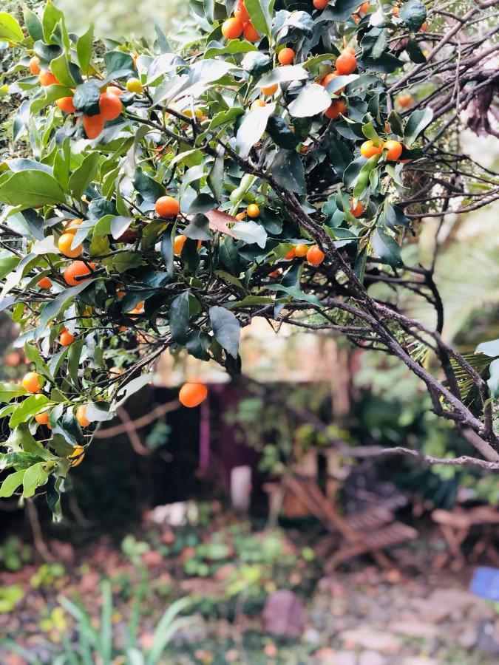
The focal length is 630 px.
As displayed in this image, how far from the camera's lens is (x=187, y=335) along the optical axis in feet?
2.14

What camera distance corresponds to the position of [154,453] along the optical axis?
4160 millimetres

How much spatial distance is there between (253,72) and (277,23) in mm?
83

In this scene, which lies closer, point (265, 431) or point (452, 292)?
point (452, 292)

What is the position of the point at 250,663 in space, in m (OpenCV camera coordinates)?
(0.01, 1.54, 2.90)

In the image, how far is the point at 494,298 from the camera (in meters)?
2.82

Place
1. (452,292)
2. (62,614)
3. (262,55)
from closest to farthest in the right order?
1. (262,55)
2. (452,292)
3. (62,614)

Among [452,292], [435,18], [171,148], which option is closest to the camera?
[171,148]

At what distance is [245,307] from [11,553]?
11.1 feet

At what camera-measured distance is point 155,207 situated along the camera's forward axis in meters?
0.60

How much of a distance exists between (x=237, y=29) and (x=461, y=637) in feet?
10.6

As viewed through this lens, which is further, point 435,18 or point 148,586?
point 148,586

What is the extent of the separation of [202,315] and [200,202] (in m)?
0.16

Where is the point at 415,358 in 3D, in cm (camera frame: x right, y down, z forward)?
(27, 4, 102)

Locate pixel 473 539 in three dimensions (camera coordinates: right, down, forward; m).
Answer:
(1.51, 1.40, 4.21)

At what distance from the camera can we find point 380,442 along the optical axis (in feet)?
14.3

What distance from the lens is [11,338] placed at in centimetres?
221

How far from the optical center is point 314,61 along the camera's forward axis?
0.64 metres

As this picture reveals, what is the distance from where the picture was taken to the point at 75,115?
1.75ft

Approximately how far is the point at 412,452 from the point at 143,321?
388mm

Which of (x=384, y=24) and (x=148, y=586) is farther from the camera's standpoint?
(x=148, y=586)

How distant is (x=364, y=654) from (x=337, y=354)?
189 centimetres

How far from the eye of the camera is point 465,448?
3.74 metres
